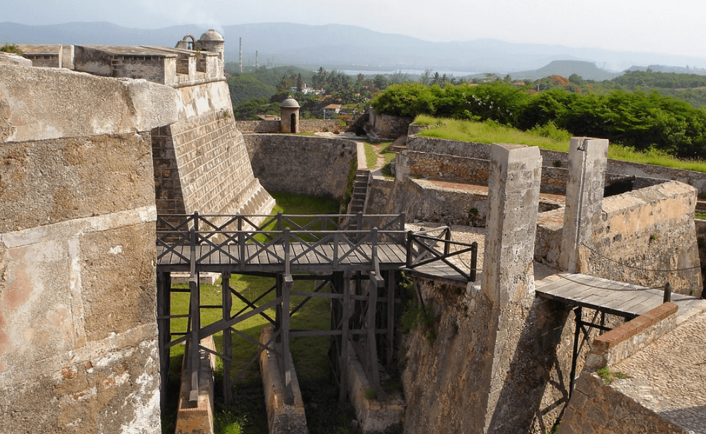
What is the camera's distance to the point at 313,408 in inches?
455

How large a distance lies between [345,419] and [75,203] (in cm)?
964

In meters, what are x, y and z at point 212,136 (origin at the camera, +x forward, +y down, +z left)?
(20.19, -2.58, 4.46)

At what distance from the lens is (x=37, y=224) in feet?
6.45

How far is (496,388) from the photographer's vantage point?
8469 mm

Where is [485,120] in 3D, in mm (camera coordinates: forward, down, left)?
(21828, -3309, -4543)

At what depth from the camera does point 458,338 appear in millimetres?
9328

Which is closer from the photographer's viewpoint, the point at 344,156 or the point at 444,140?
the point at 444,140

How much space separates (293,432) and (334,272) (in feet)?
10.2

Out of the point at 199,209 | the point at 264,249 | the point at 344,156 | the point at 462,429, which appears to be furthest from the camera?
the point at 344,156

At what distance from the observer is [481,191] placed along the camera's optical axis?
1439 centimetres

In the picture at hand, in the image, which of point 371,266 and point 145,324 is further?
point 371,266

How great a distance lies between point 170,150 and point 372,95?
65174 millimetres

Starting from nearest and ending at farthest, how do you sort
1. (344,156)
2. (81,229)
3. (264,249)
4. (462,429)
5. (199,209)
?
(81,229) < (462,429) < (264,249) < (199,209) < (344,156)

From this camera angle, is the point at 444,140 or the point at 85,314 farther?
the point at 444,140

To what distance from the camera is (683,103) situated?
67.1 ft

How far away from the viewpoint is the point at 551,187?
15414mm

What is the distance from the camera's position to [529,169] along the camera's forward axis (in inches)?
326

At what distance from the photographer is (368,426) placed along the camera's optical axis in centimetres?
1027

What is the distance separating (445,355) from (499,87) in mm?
15339

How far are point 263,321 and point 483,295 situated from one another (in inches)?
291

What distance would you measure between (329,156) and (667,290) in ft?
62.6

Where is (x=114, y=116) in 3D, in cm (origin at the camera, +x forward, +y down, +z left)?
(215, -34, 81)
